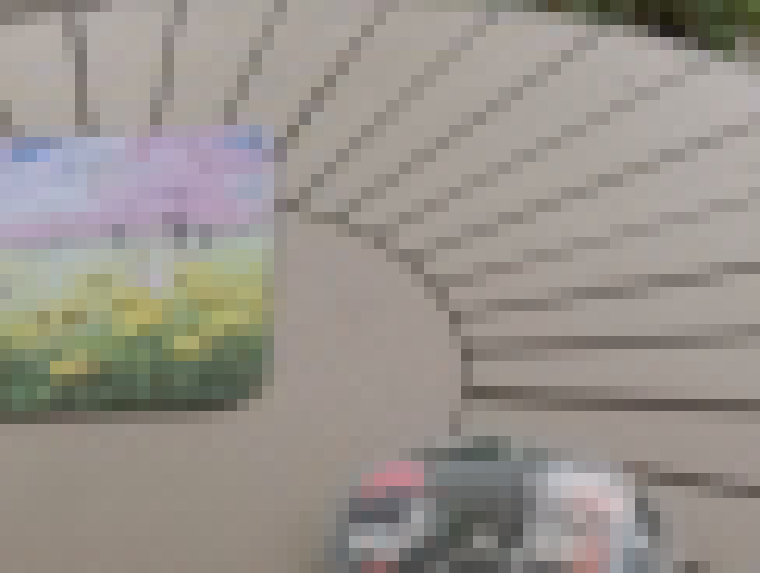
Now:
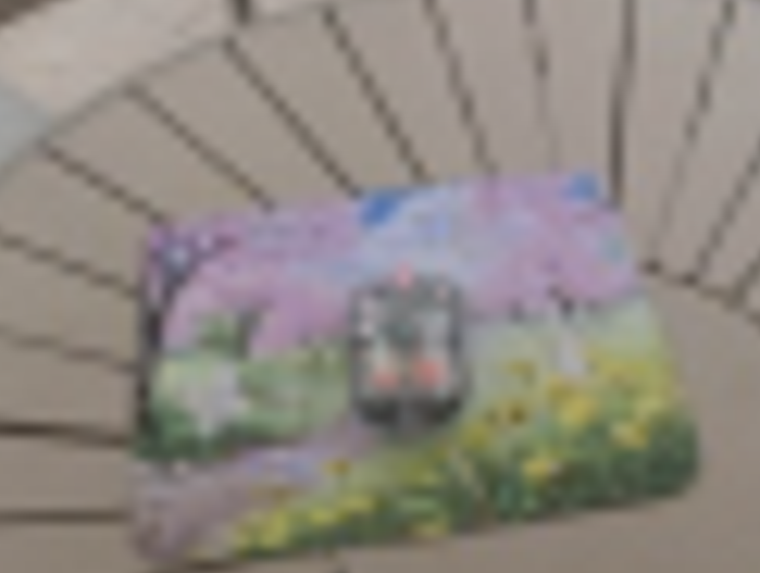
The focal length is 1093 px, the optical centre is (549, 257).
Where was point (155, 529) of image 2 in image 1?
out of view
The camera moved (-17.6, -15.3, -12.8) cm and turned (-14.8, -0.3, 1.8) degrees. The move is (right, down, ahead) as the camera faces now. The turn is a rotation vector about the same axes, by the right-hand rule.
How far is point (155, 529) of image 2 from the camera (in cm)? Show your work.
In image 1: out of view, so can't triangulate
Depth ≈ 47.8 cm
